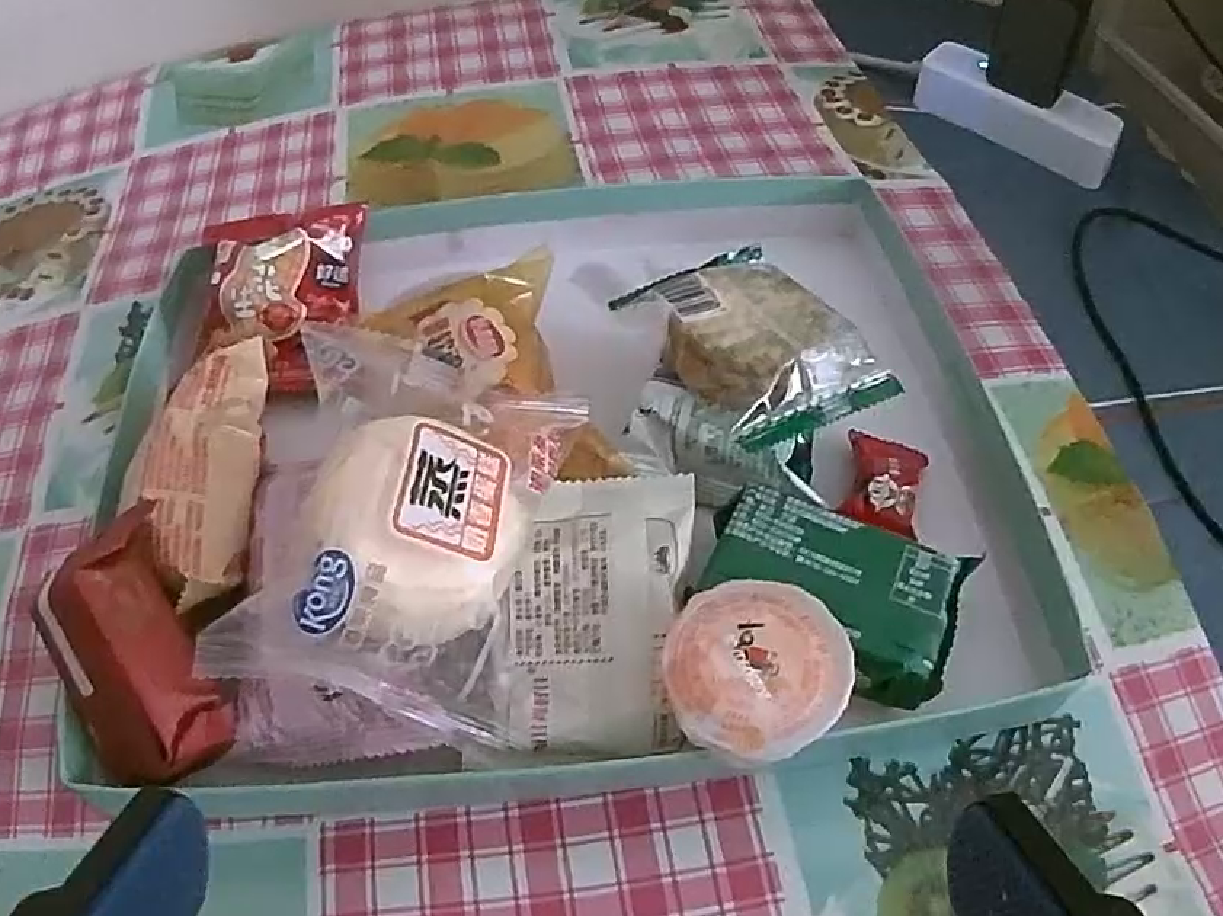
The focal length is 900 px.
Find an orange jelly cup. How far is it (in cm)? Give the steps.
Location: (755, 666)
Endpoints: (662, 673), (854, 673)
Size in the image = 854 − 662 = 192 px
True size ≈ 4.8 cm
Distance = focal length × true size / size in the image = 900 × 4.8 / 192 = 22.5 cm
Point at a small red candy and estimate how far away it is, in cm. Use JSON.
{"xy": [886, 480], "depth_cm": 27.1}
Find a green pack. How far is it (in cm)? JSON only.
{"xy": [839, 586], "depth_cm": 24.0}
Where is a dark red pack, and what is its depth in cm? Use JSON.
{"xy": [134, 652], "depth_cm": 21.2}
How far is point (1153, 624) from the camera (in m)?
0.256
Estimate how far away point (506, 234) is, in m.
0.353
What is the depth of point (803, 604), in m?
0.225
